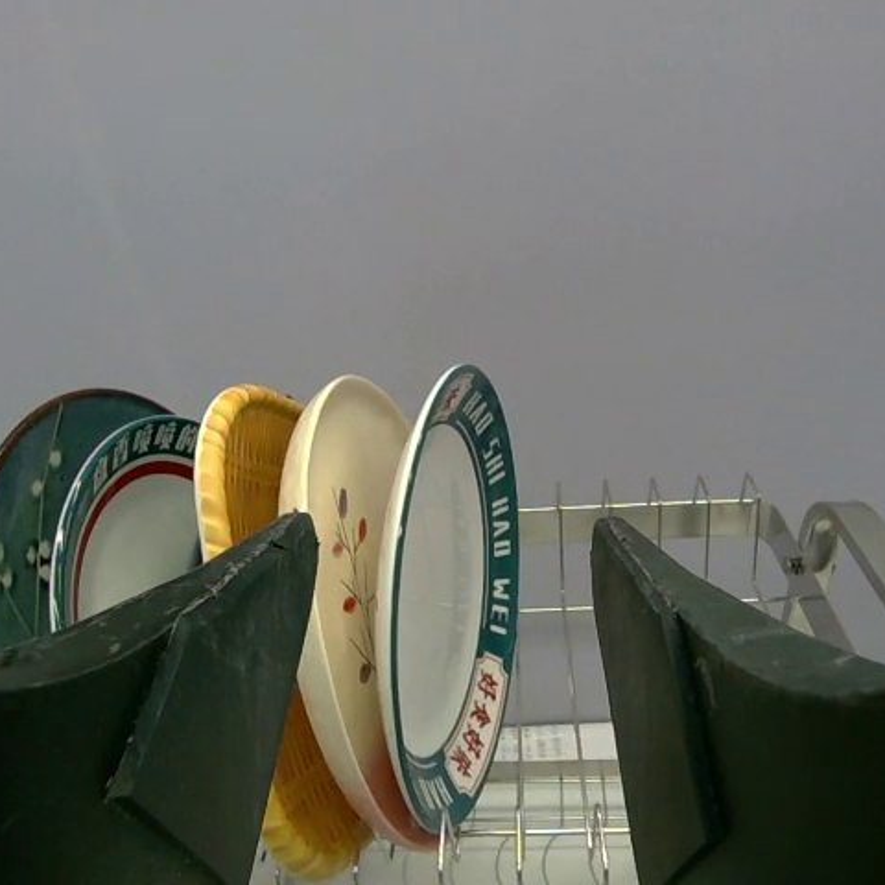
The white rimmed plate at (128, 533): which way does the cream plate at (349, 437) have to move to get there, right or left?
left

If the camera-carrying gripper advances 300 mm, do the fingertips travel past the point even with the cream plate at (349, 437)?
yes

If the gripper travels 53 mm the way it's pointing, do its fingertips stop short of the point level with the white rimmed plate at (128, 533)?
yes

